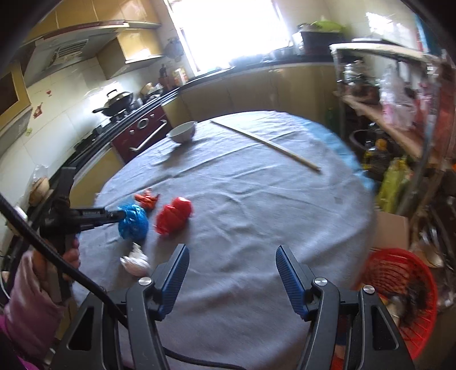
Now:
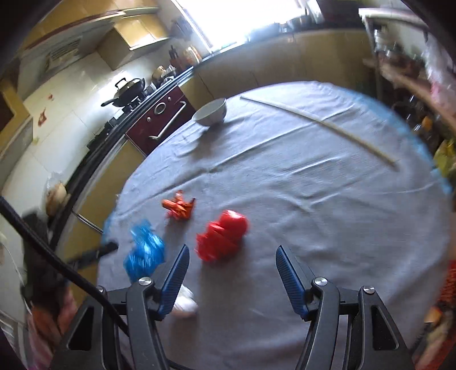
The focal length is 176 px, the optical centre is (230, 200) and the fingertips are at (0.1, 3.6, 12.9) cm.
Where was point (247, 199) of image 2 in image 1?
[197, 194]
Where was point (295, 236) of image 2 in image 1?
[225, 218]
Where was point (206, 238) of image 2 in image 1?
[162, 217]
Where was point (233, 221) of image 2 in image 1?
[182, 203]
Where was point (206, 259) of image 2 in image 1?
[160, 233]
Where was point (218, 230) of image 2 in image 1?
[171, 209]
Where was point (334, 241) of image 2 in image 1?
[254, 221]
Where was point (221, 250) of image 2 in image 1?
[172, 224]
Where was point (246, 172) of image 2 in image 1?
[200, 177]
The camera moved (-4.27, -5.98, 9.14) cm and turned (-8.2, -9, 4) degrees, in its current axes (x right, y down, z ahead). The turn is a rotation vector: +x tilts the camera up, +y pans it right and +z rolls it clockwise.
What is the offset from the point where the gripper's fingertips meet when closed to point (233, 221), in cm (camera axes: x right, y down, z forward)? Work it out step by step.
Same point in image 1: (182, 203)
Lens distortion: small
Without the rotation = (182, 203) rotated by (8.2, 9, -4) degrees = (210, 180)
Shift in y = 180 − 221 = -41 px
Pixels from centre = 180 − 200 = -20 px
Depth = (focal length × move down − pixels from centre × move ahead) ÷ shift = (176 × (-5.98) − (-20) × 9.14) ÷ (-41) = (-1052.48 − (-182.8)) ÷ (-41) = -869.68 ÷ (-41) = 21.2 cm
Right of the camera = (x − centre x) × depth ÷ focal length = (233 − 230) × 21.2 ÷ 176 = 0.4 cm
Down from the camera = (y − centre y) × depth ÷ focal length = (221 − 200) × 21.2 ÷ 176 = 2.5 cm
From the fingertips = (right, down, depth) − fingertips = (0.4, 2.5, 21.2) − (0.1, 3.6, 12.9) = (0.3, -1.1, 8.3) cm
Would closing now pinch that exact spot? no
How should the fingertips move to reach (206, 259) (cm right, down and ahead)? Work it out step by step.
Same point in image 1: (160, 233)
Lens distortion: small
Without the rotation = (160, 233) rotated by (8.2, 9, -4) degrees = (193, 210)
Shift in y = 210 − 259 = -49 px
Pixels from centre = 210 − 200 = 10 px
Depth = (focal length × move down − pixels from centre × move ahead) ÷ shift = (176 × (-5.98) − 10 × 9.14) ÷ (-49) = (-1052.48 − 91.4) ÷ (-49) = -1143.88 ÷ (-49) = 23.3 cm
Right of the camera ≈ -3.4 cm
Down from the camera ≈ 8.1 cm
From the fingertips = (right, down, depth) − fingertips = (-3.4, 8.1, 23.3) − (0.1, 3.6, 12.9) = (-3.5, 4.5, 10.4) cm
Would closing now pinch that exact spot? no
